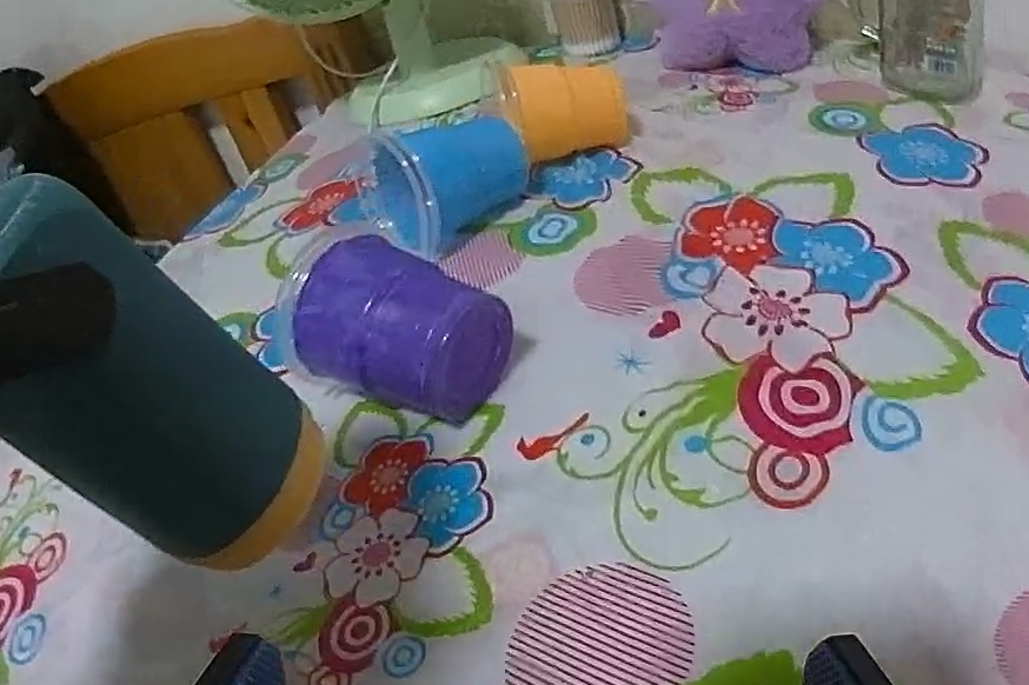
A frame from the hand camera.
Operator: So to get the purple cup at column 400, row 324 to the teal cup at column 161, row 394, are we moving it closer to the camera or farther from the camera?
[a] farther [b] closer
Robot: b
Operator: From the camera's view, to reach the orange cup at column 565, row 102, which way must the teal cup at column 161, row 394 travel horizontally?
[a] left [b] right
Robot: b
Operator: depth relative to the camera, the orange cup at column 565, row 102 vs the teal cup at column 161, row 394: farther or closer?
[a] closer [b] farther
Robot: b
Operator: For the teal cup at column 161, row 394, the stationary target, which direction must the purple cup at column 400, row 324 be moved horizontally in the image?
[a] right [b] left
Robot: b
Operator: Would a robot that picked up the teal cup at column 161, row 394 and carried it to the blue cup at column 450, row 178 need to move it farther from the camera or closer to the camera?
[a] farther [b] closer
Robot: a
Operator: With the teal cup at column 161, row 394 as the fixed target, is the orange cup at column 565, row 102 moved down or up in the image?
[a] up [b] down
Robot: b
